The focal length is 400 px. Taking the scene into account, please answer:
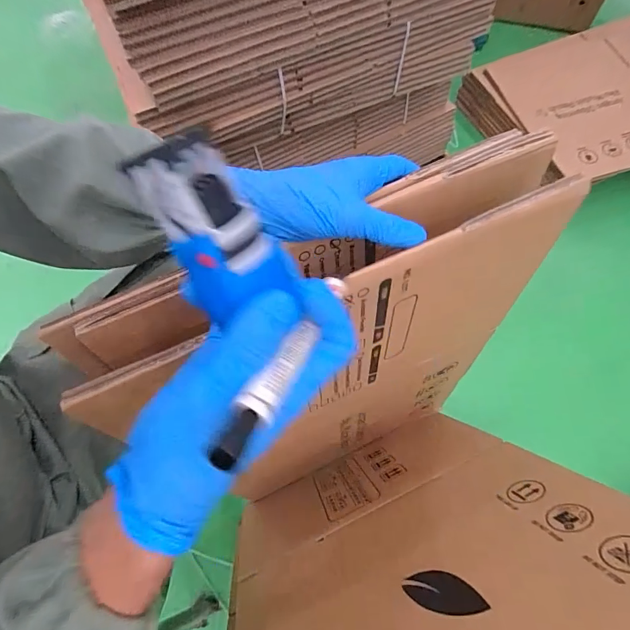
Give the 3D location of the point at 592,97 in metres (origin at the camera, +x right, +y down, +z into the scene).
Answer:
(0.705, -0.554, 1.006)

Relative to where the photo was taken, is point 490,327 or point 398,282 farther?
point 490,327

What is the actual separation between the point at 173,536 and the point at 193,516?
0.46 inches

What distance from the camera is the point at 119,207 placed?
265 millimetres

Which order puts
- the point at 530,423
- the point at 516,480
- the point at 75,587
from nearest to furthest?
the point at 75,587 < the point at 516,480 < the point at 530,423

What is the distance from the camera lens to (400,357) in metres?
0.457

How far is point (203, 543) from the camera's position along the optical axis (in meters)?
0.720

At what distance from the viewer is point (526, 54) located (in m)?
1.105

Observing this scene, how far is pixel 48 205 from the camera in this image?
0.836 ft

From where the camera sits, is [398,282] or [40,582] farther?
[398,282]

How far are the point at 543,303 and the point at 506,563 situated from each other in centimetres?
63.5

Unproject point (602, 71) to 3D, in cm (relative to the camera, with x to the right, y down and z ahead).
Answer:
(74.8, -63.2, 102.8)

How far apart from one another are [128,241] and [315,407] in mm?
272

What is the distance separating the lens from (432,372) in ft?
1.846

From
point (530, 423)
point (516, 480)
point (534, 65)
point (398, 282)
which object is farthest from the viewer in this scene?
point (534, 65)

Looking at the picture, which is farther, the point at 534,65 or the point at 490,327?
the point at 534,65

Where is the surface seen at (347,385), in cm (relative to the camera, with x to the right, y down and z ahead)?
(3.7, 8.0, 44.9)

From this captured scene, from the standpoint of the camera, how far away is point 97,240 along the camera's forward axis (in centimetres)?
27.8

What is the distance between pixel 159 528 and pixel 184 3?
1.781 ft

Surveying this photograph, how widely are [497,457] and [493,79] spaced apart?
0.982m

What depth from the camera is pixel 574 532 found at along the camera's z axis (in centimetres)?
38.3

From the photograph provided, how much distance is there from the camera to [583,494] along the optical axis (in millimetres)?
423

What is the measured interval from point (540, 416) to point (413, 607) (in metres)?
0.599
